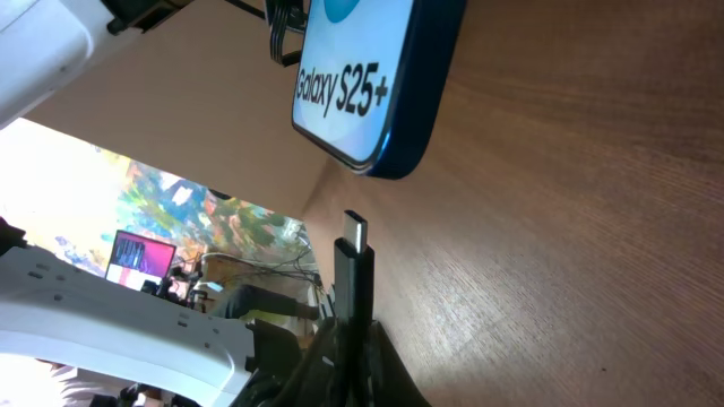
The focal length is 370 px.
[INFO] which farther the surface at (x=501, y=53) vs the surface at (x=474, y=260): surface at (x=501, y=53)
[INFO] lens-to-surface at (x=393, y=322) distance (centimetres): 43.7
[INFO] the surface at (x=188, y=93) depth from viewpoint (centimetres): 73.1
